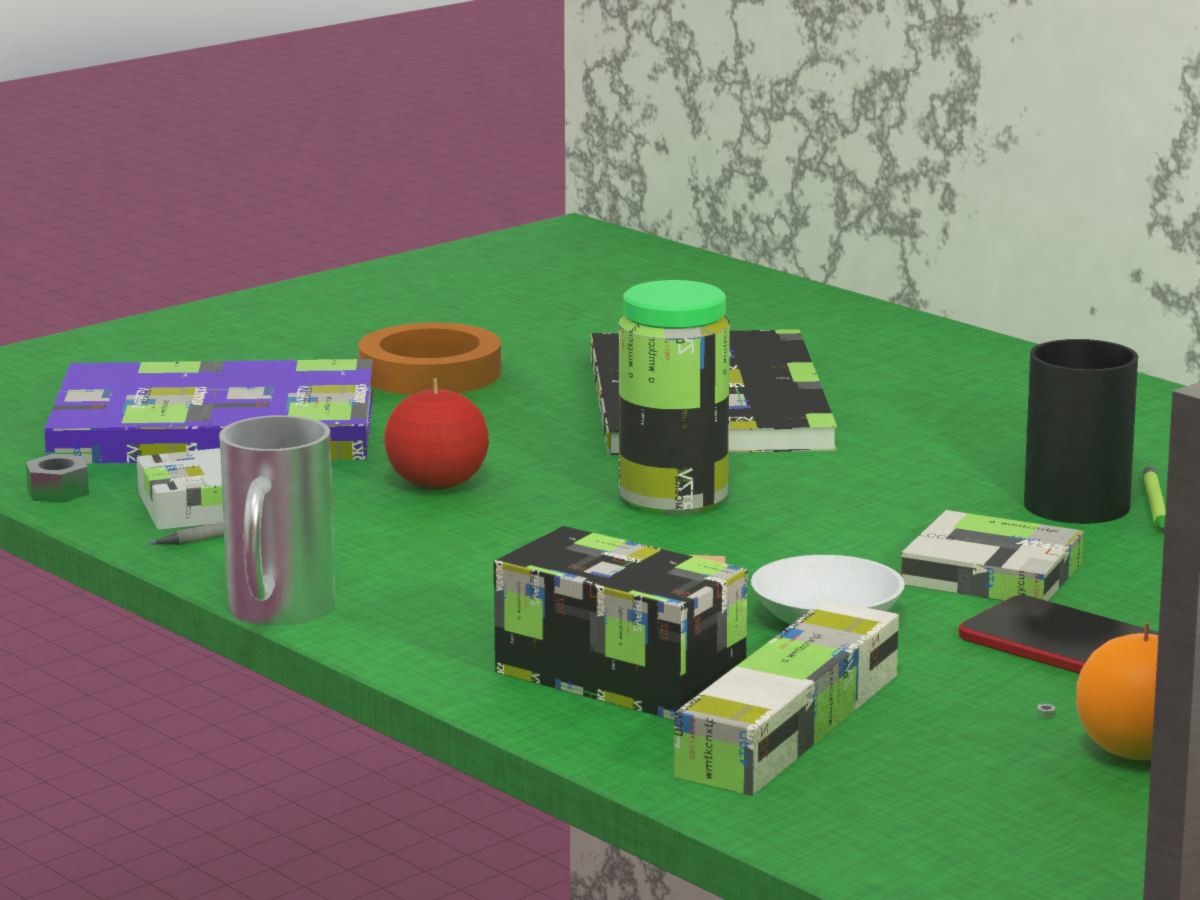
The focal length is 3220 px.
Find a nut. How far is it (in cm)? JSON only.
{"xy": [57, 478], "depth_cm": 216.3}
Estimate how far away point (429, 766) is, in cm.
359.8
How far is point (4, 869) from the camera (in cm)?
335.9
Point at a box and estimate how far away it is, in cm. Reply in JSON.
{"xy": [785, 697], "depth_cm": 175.4}
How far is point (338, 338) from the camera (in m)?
2.52
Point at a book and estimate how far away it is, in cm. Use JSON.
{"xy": [203, 404], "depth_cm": 228.5}
